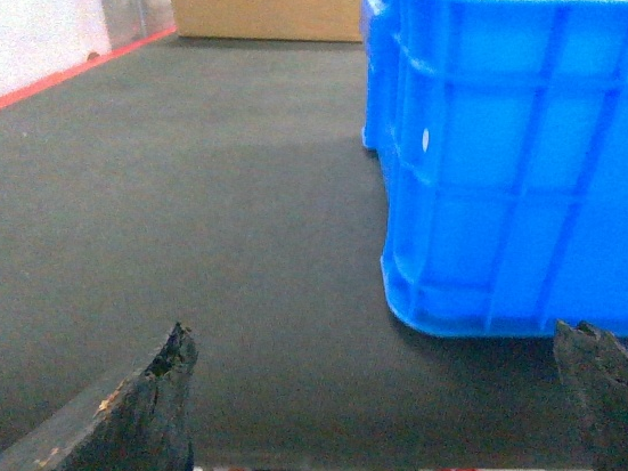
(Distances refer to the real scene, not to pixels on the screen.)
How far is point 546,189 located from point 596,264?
5.4cm

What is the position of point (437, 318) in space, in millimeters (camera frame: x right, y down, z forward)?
(69, 47, 254)

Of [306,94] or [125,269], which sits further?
[306,94]

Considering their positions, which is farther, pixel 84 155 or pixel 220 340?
pixel 84 155

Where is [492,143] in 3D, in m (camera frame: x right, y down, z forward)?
(0.075, -0.039, 0.190)

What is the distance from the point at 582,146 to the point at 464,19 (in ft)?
0.25

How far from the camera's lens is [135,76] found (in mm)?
807

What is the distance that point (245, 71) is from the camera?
83.7 cm

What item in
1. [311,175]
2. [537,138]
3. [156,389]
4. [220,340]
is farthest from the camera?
[311,175]

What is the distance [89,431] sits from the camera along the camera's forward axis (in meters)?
0.07

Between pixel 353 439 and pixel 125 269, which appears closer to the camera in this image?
pixel 353 439

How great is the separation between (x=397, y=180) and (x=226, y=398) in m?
0.14

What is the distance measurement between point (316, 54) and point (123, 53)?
39.6cm

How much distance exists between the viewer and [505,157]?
19.3 centimetres

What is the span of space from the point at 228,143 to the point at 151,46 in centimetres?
65.0

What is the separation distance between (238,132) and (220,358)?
357 millimetres

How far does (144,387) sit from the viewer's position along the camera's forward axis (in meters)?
0.08

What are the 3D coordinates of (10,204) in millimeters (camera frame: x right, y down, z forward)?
(-254, -26, 401)

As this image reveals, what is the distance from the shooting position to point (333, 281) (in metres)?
0.30

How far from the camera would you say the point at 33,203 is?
0.40 m

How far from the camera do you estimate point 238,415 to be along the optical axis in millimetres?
230

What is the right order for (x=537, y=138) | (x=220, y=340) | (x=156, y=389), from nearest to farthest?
(x=156, y=389)
(x=537, y=138)
(x=220, y=340)

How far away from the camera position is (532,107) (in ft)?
0.59
